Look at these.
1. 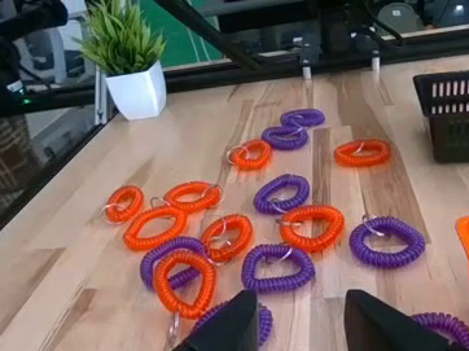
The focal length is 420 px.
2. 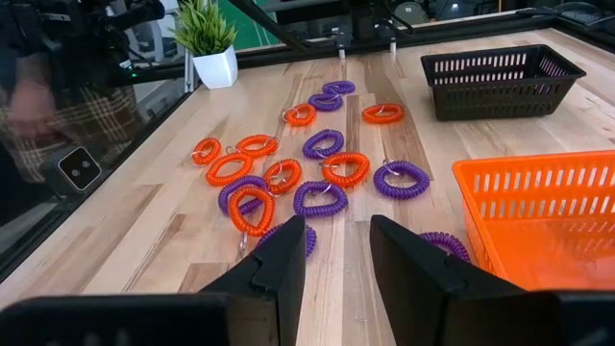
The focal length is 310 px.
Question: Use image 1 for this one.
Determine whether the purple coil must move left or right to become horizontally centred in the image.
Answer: Left

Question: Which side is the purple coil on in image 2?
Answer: Right

